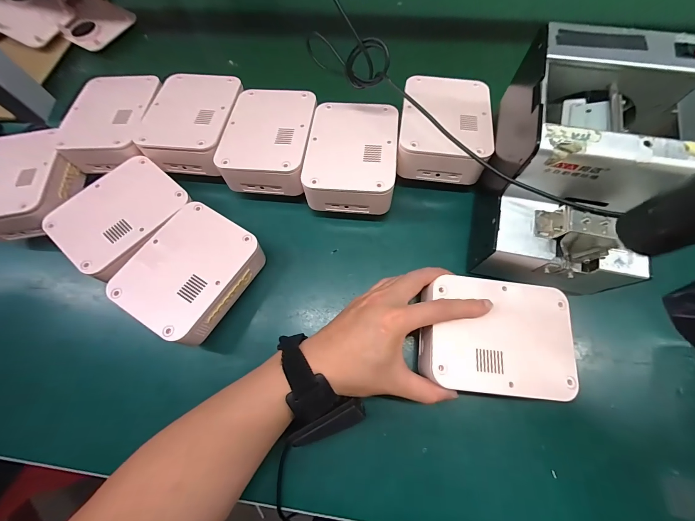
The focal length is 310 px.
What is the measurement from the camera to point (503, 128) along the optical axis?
324mm

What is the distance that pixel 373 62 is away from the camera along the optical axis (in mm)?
302

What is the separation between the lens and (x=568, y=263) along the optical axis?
0.263m

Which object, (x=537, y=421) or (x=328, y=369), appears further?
(x=537, y=421)

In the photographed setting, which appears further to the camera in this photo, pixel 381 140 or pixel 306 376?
pixel 381 140

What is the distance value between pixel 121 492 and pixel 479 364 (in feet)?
0.997

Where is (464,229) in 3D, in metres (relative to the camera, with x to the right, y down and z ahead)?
(0.134, -0.036, 0.351)

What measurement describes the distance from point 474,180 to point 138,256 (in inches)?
14.34

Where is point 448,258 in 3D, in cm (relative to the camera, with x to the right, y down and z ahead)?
(11.5, -0.2, 34.8)

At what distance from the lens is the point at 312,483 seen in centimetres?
29.1

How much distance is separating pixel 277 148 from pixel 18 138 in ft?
1.154

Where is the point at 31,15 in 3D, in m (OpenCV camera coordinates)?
(-0.483, -0.375, 0.469)

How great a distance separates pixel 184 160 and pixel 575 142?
1.256 ft

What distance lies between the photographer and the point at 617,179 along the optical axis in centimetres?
24.5

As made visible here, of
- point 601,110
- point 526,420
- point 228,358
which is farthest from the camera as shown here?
point 228,358

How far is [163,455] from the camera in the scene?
0.249 metres

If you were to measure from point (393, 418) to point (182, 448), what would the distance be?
0.188m

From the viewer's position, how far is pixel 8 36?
467 millimetres

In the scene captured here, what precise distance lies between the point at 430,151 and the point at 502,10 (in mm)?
386

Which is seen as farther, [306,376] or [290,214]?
[290,214]

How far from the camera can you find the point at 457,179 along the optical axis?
13.54 inches

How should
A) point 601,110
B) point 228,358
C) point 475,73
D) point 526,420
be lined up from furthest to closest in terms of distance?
point 475,73, point 228,358, point 526,420, point 601,110

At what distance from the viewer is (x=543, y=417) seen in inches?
11.65
